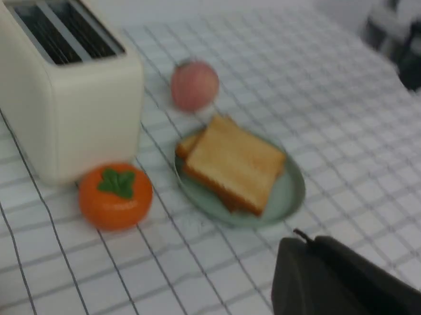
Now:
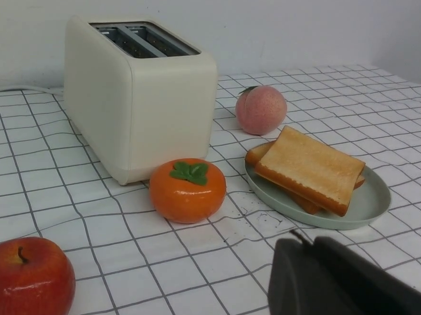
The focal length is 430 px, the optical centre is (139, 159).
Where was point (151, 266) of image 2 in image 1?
[78, 285]
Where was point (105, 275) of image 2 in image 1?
[33, 299]
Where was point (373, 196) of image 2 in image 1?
[290, 188]
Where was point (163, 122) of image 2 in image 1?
[91, 133]
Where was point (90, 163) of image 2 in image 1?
[20, 156]
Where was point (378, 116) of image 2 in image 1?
[310, 79]
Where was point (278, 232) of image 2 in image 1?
[202, 236]
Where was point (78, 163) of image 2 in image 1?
[7, 156]
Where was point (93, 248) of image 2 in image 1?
[23, 267]
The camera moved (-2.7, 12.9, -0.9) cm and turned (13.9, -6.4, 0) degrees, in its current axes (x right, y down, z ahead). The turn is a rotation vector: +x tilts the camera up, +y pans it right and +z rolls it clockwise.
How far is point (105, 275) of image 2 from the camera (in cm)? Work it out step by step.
In image 1: (33, 299)
Lens distortion: small
With the camera's turn undone = (33, 299) rotated by (-13.9, 6.4, 0) degrees = (74, 422)
Shift in y = 422 - 275 = 147 px
Pixels from centre = 422 - 159 = 263 px
Depth = (focal length × move down - pixels from centre × move ahead) / shift = (430 × 12.9 - 263 × (-0.9)) / 147 = (5547 - (-236.7)) / 147 = 5783.7 / 147 = 39.3 cm
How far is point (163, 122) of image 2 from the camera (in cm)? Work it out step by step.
In image 1: (91, 133)
Lens distortion: small
With the camera's turn undone = (91, 133) rotated by (-13.9, 6.4, 0) degrees = (139, 238)
Shift in y = 238 - 122 = 116 px
Pixels from centre = 238 - 159 = 79 px
Depth = (focal length × move down - pixels from centre × move ahead) / shift = (430 × 12.9 - 79 × (-0.9)) / 116 = (5547 - (-71.1)) / 116 = 5618.1 / 116 = 48.4 cm
